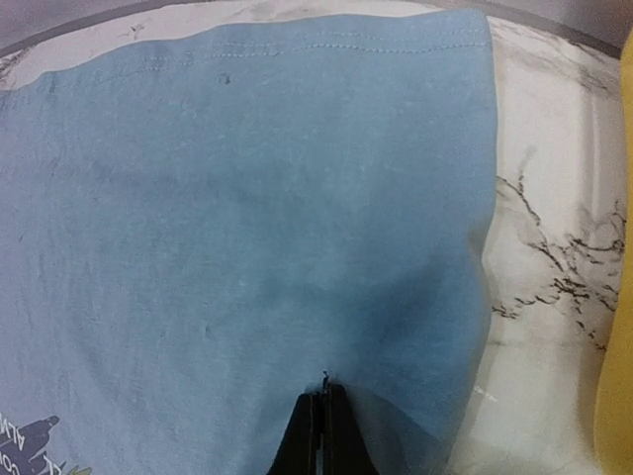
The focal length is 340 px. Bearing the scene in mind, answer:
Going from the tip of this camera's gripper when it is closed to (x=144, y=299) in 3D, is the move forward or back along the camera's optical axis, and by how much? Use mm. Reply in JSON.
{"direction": "forward", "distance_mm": 24}

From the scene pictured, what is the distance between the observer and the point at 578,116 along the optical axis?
0.315 ft

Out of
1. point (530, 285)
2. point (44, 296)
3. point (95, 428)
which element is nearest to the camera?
point (530, 285)

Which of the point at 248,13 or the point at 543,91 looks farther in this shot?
the point at 248,13

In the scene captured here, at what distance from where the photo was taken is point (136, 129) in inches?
5.50

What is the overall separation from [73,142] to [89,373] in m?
0.12

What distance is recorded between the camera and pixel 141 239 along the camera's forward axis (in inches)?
4.88

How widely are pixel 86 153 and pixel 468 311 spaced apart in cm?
18.2

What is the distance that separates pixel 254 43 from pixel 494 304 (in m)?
0.14

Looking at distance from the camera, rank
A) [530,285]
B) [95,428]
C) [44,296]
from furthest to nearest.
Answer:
[44,296] → [95,428] → [530,285]

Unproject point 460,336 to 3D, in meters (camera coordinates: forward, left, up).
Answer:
(0.091, -0.045, -0.030)

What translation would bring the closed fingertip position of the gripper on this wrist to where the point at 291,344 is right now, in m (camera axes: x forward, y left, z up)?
(0.008, 0.006, 0.018)

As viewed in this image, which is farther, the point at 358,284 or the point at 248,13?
the point at 248,13

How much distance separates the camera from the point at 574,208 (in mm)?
91

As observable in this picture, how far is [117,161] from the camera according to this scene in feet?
0.45

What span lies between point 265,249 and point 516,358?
8.7 cm

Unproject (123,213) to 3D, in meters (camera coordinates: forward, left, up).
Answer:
(0.130, 0.078, 0.009)

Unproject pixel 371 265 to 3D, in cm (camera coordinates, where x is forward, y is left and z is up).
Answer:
(10.1, -1.9, -0.9)

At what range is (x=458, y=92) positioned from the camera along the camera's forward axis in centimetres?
10.7

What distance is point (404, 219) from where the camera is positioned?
102 millimetres

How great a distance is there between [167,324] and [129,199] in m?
0.06

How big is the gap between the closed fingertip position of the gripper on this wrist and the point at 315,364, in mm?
13

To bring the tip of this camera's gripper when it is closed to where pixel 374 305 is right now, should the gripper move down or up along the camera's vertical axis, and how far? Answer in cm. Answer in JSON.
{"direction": "up", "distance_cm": 3.1}

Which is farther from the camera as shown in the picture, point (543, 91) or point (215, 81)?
point (215, 81)

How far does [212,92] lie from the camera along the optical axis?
0.13m

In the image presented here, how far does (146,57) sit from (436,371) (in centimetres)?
19.5

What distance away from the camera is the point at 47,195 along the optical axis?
0.487 feet
